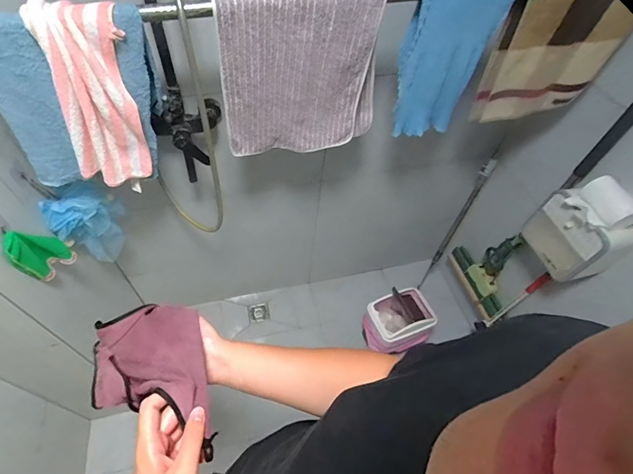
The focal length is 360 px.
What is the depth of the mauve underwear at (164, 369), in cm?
51.9
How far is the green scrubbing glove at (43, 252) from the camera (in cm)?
83.6
